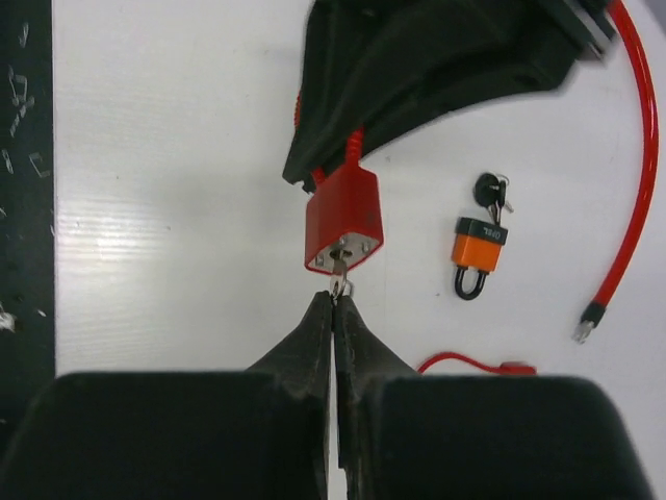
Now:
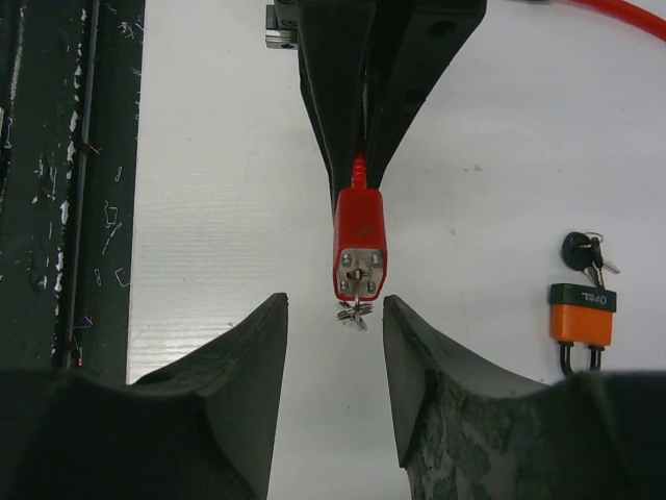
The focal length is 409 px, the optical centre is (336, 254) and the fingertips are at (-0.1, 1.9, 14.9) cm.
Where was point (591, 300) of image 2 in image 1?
[489, 234]
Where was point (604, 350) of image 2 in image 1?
[488, 274]
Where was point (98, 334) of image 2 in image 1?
[12, 225]
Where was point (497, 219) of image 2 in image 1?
[428, 151]
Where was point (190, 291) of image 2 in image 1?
[125, 190]
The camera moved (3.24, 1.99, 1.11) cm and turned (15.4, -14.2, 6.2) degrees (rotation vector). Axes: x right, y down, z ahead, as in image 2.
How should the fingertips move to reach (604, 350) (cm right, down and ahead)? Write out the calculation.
Same point in image 1: (488, 274)
Lens distortion: small
Without the rotation = (488, 274) rotated by (-15.4, 14.2, -6.2) degrees = (638, 374)
Shift in x = 638 − 604 = 34 px
Pixels from centre = 638 − 336 = 302 px
Depth = (focal length × move right − pixels from centre × move ahead) / shift = (409 × 3.24 − 302 × 1.11) / 34 = (1325.16 − 335.22) / 34 = 989.94 / 34 = 29.1 cm
Right of the camera ≈ 19.3 cm
Down from the camera ≈ 7.0 cm
Offset = (right, down, depth) − fingertips = (19.3, 7.0, 29.1) − (-0.1, 1.9, 14.9) = (19.4, 5.1, 14.2) cm
Between the fingers? no
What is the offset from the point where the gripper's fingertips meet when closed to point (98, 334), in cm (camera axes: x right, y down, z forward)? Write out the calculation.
Same point in image 1: (12, 225)
Lens distortion: small
Without the rotation = (12, 225) rotated by (-15.4, 14.2, -6.2) degrees = (151, 359)
Shift in x = 151 − 98 = 53 px
Pixels from centre = 151 − 336 = -185 px
Depth = (focal length × move right − pixels from centre × move ahead) / shift = (409 × 3.24 − (-185) × 1.11) / 53 = (1325.16 − (-205.35)) / 53 = 1530.51 / 53 = 28.9 cm
Right of the camera ≈ -17.1 cm
Down from the camera ≈ 5.8 cm
Offset = (right, down, depth) − fingertips = (-17.1, 5.8, 28.9) − (-0.1, 1.9, 14.9) = (-17.0, 3.9, 14.0) cm
Between the fingers? no
